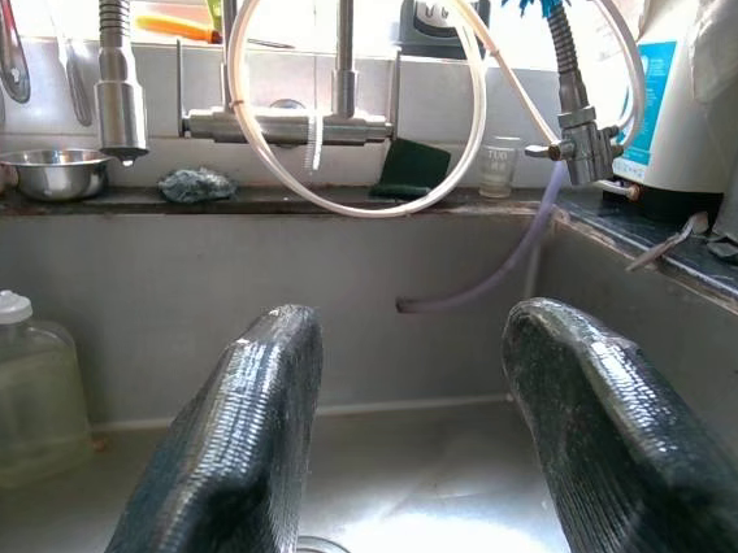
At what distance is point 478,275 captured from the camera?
21.11 inches

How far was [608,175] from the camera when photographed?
1.249 ft

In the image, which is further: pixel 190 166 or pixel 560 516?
pixel 190 166

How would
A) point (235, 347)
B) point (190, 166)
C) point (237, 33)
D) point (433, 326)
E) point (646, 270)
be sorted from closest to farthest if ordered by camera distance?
1. point (235, 347)
2. point (646, 270)
3. point (237, 33)
4. point (190, 166)
5. point (433, 326)

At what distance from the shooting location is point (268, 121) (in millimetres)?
459

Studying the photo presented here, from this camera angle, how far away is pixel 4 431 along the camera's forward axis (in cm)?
43.1

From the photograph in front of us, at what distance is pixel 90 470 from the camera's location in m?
0.469

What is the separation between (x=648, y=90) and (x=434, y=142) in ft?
0.660

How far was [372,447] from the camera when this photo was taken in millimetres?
519

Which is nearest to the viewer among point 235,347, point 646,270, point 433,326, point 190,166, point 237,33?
point 235,347

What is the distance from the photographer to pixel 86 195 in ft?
1.495

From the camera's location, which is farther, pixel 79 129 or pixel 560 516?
pixel 79 129

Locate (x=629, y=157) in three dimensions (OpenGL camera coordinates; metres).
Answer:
(0.252, 0.115, -0.493)

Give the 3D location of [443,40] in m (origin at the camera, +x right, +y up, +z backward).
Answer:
(0.077, 0.242, -0.529)

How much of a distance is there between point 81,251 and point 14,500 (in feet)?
0.718

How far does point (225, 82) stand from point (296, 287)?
0.644 ft

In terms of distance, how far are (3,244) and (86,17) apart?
0.216m

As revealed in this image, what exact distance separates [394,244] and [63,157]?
0.313 meters

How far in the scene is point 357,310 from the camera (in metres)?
0.527

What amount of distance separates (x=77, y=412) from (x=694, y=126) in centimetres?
59.3

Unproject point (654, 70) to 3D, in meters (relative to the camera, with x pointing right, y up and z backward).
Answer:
(0.253, 0.182, -0.451)

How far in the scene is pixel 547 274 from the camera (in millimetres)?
512

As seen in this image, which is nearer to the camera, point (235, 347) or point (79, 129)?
point (235, 347)
